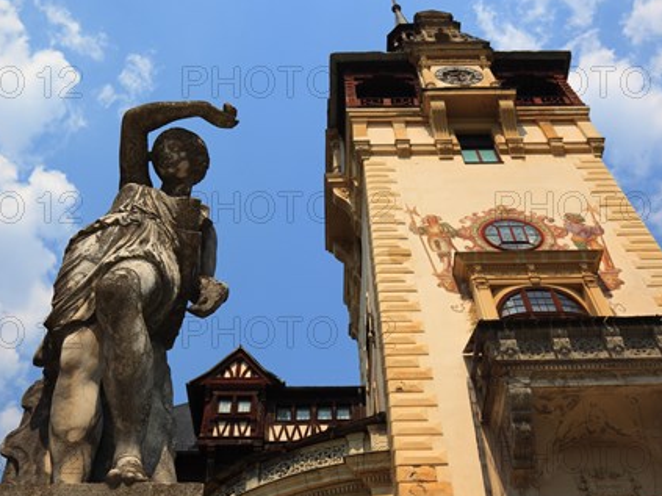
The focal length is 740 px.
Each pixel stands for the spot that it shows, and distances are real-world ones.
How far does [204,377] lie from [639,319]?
1344 centimetres

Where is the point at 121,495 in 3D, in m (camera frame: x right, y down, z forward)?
(-1.09, 1.29, 3.83)

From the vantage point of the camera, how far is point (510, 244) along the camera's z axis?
18.2m

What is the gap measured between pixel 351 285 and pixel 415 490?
48.6 feet

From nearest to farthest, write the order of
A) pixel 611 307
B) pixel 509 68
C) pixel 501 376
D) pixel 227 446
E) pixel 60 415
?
pixel 60 415
pixel 501 376
pixel 611 307
pixel 227 446
pixel 509 68

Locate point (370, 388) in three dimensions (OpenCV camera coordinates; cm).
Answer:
(113, 407, 2122)

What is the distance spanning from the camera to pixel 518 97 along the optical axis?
27062 mm

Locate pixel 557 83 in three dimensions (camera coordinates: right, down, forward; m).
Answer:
(8.38, -6.07, 27.14)

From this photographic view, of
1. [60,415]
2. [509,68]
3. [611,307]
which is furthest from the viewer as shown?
[509,68]

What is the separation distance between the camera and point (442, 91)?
2378 cm

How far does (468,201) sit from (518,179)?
206cm

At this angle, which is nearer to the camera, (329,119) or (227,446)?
(227,446)

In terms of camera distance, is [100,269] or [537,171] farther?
[537,171]

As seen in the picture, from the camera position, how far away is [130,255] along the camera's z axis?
15.8 ft

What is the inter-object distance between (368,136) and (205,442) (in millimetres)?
10321

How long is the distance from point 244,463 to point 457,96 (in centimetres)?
1363

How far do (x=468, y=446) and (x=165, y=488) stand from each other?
10.7 m

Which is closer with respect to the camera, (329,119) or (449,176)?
(449,176)

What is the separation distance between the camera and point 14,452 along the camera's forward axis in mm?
4377

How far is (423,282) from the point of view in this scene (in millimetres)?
17343

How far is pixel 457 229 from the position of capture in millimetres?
18846

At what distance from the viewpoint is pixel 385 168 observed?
838 inches

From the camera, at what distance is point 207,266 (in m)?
5.57
